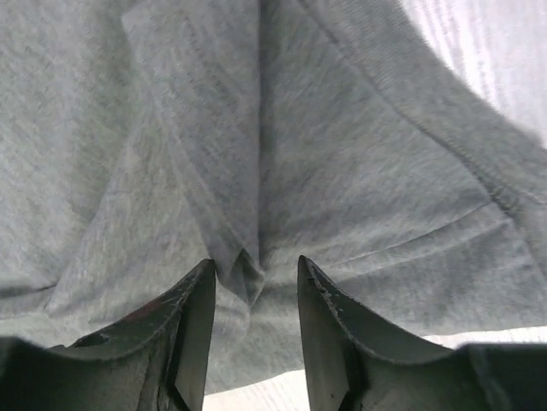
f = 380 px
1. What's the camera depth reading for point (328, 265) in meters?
0.168 m
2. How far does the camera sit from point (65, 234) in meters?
0.185 m
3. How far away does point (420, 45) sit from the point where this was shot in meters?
0.128 m
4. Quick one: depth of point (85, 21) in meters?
0.139 m
